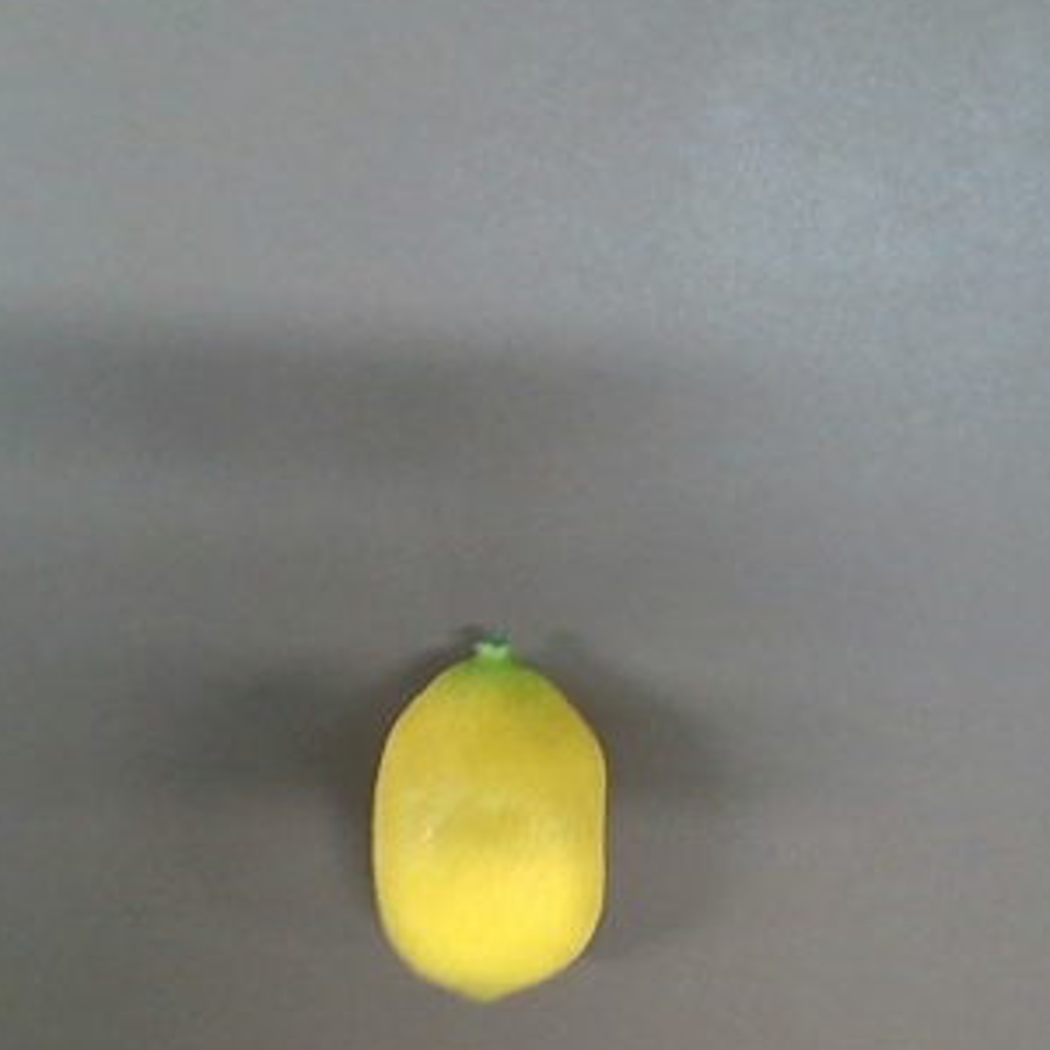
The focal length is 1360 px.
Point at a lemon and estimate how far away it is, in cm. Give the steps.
Pixel: (491, 768)
Edge pixels: (488, 642), (488, 999)
Size in the image = 999 - 642 = 357 px
True size ≈ 9.0 cm
Depth = focal length · true size / size in the image = 1360 · 9.0 / 357 = 34.3 cm
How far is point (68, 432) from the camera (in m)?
0.355
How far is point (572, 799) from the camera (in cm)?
32.8
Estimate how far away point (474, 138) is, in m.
0.336
